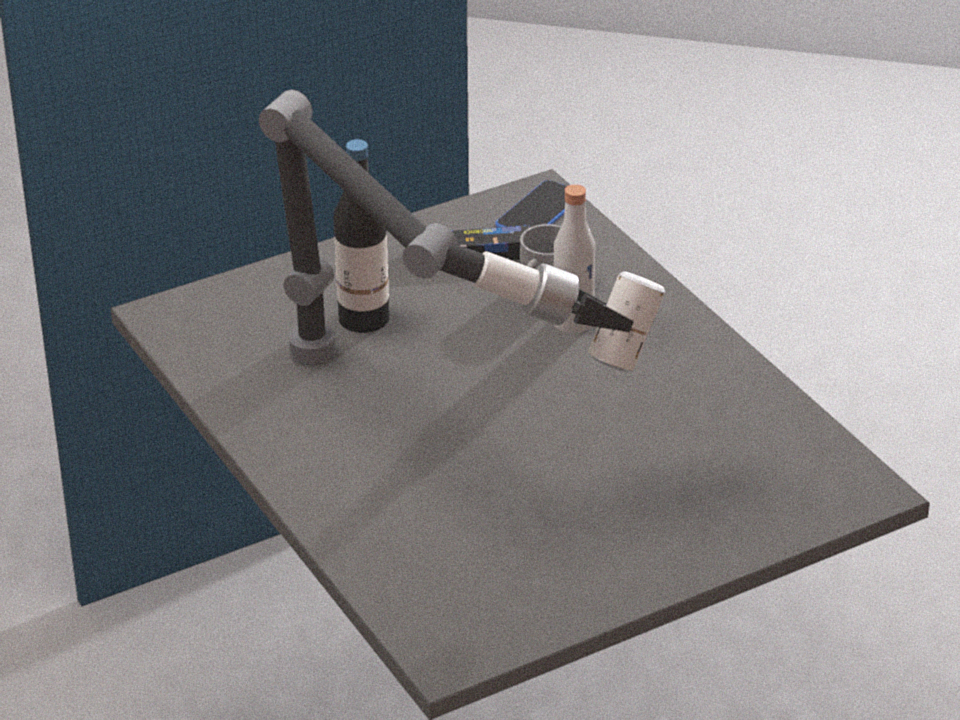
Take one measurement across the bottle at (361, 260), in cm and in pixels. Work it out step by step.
Real size ≈ 7.4 cm
Edges: (336, 262), (387, 260)
Apparent size = √((387 − 336)² + (262 − 260)²) = 51 px
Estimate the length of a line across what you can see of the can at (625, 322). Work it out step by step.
Real size ≈ 12.3 cm
Edges: (609, 365), (643, 279)
Apparent size = √((643 − 609)² + (365 − 279)²) = 92 px
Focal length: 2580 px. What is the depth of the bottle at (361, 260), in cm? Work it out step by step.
Depth = focal length × real size ÷ apparent size = 2580 × 7.4 ÷ 51 = 374.4 cm
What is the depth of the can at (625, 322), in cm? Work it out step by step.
Depth = focal length × real size ÷ apparent size = 2580 × 12.3 ÷ 92 = 344.9 cm
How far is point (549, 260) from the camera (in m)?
3.819
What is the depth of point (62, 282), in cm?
415.8
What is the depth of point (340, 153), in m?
3.458
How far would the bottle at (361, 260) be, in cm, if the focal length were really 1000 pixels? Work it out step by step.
Depth = focal length × real size ÷ apparent size = 1000 × 7.4 ÷ 51 = 145.1 cm
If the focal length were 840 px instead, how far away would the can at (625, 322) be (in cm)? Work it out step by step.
Depth = focal length × real size ÷ apparent size = 840 × 12.3 ÷ 92 = 112.3 cm
